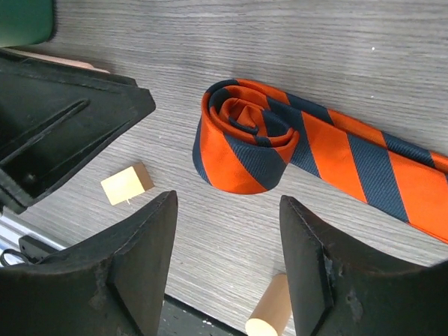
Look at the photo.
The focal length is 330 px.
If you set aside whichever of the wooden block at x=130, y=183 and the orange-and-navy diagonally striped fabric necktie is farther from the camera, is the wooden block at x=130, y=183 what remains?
No.
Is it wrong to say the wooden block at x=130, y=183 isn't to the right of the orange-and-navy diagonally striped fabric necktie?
No.
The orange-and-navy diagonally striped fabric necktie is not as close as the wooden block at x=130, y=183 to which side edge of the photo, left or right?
Left.
